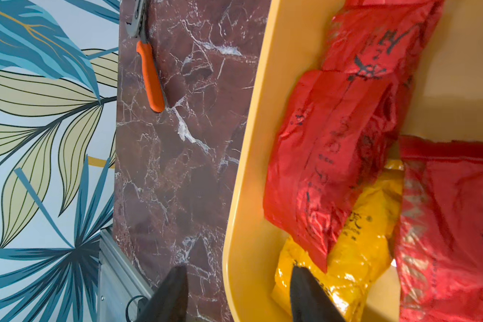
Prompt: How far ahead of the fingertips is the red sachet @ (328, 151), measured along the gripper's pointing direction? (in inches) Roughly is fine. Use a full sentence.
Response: To be level with the red sachet @ (328, 151), the gripper must still advance 2 in.

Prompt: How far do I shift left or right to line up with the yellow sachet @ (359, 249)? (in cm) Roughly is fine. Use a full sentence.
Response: Centering the tool tip on the yellow sachet @ (359, 249) calls for a sideways translation of 7 cm to the right.

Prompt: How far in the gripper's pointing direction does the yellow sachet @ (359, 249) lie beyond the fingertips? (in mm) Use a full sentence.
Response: The approach-axis offset between the TCP and the yellow sachet @ (359, 249) is 34 mm.

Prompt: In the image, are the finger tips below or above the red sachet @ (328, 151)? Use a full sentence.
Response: The finger tips appear below the red sachet @ (328, 151) in the image.

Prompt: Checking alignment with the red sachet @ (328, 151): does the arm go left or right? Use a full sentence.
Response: To reach the red sachet @ (328, 151), the hand has to go right.

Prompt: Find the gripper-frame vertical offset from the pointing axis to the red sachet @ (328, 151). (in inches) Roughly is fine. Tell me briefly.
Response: It's 1 in up in the gripper's frame.

